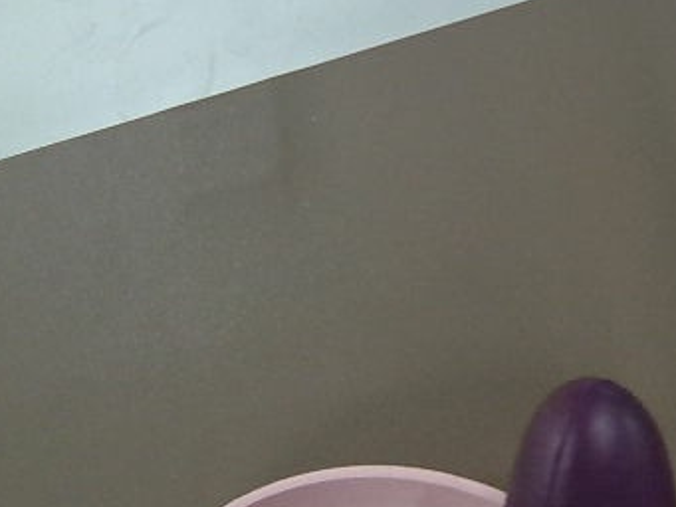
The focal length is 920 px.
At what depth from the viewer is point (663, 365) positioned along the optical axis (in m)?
0.238

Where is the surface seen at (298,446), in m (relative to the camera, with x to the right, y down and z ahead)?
(-0.012, 0.059, 0.286)

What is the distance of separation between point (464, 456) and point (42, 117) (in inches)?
12.64

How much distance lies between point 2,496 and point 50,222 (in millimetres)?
98

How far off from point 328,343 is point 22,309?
0.126m

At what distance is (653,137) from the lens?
9.76 inches

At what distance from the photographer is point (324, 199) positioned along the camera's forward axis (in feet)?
0.971

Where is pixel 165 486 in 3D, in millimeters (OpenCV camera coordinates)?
(-55, 75, 308)

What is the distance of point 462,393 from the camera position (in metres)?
0.264

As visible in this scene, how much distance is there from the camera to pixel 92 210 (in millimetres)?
341

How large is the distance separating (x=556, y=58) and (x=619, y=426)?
0.379ft

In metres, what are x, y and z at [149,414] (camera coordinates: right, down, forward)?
(-0.062, 0.053, 0.315)

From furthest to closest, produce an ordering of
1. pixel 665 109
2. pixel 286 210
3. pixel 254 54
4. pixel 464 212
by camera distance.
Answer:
pixel 254 54
pixel 286 210
pixel 464 212
pixel 665 109

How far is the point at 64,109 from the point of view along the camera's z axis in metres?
0.484

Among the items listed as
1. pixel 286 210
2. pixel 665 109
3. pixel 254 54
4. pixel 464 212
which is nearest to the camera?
pixel 665 109

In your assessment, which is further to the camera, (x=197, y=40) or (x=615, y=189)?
(x=197, y=40)

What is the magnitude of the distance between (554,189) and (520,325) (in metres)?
0.041

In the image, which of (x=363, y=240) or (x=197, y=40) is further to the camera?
(x=197, y=40)

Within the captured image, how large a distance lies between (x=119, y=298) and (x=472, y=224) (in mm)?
131

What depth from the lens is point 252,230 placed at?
30.7 cm

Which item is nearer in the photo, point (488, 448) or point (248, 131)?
point (488, 448)

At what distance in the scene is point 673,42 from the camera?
24.9cm

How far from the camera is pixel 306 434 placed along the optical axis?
0.938 feet
